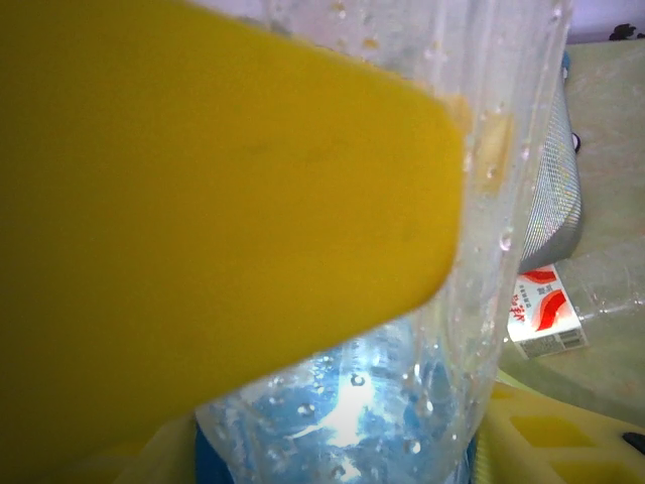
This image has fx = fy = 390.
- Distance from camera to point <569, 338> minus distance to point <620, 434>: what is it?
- Around 0.238 m, I think.
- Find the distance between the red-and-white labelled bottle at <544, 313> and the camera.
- That's 0.295 m.
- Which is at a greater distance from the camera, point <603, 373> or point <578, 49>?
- The more distant is point <578, 49>.
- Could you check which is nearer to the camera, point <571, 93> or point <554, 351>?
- Closer: point <554, 351>
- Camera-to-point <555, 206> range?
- It's 0.311 m away.
